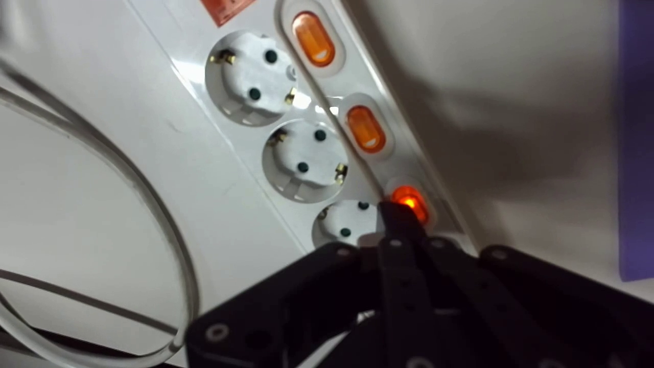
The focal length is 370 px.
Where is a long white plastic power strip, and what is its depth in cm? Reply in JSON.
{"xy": [278, 101], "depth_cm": 17.9}
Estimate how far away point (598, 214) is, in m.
0.20
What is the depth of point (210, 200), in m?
0.23
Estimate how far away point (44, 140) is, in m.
0.23
